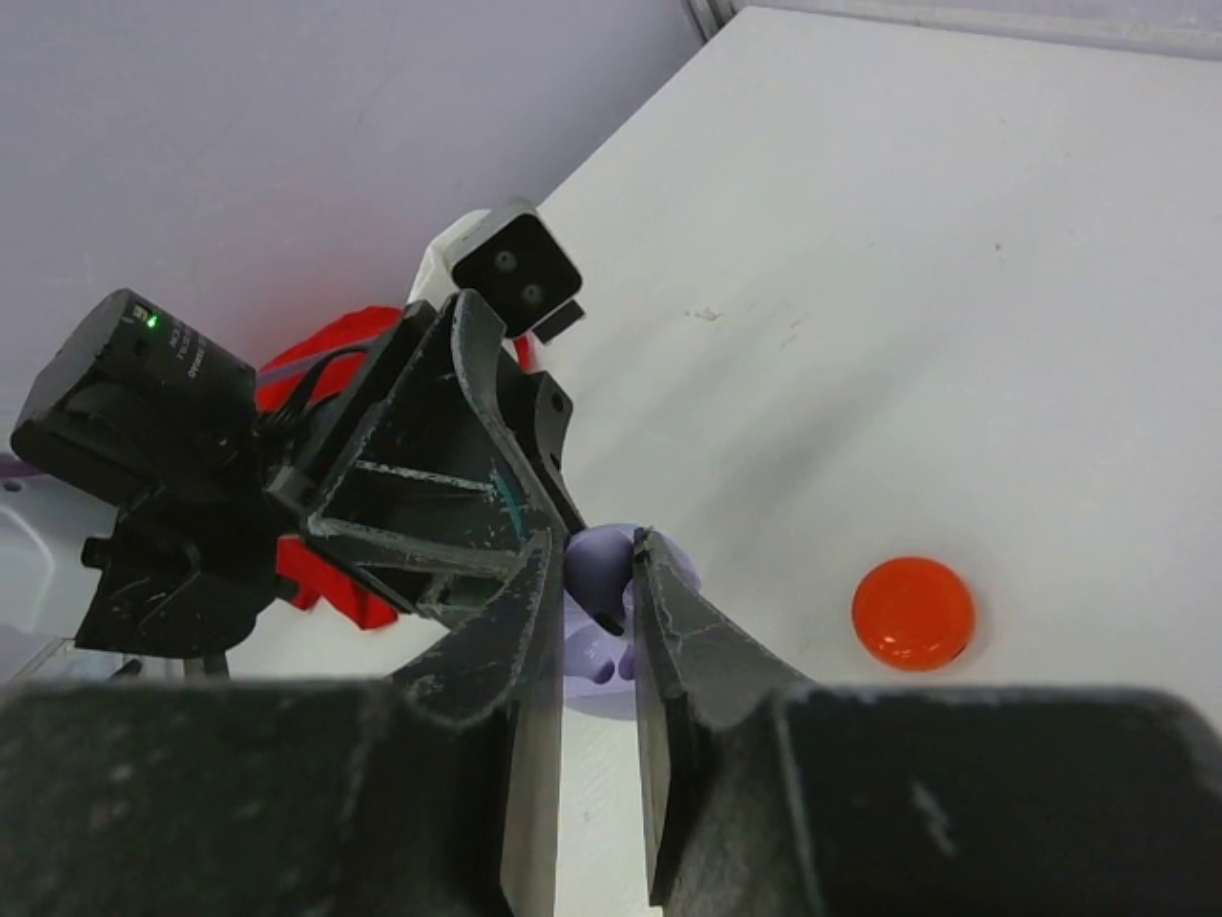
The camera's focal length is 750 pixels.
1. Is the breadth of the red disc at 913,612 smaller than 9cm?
yes
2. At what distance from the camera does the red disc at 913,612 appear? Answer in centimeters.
about 31.0cm
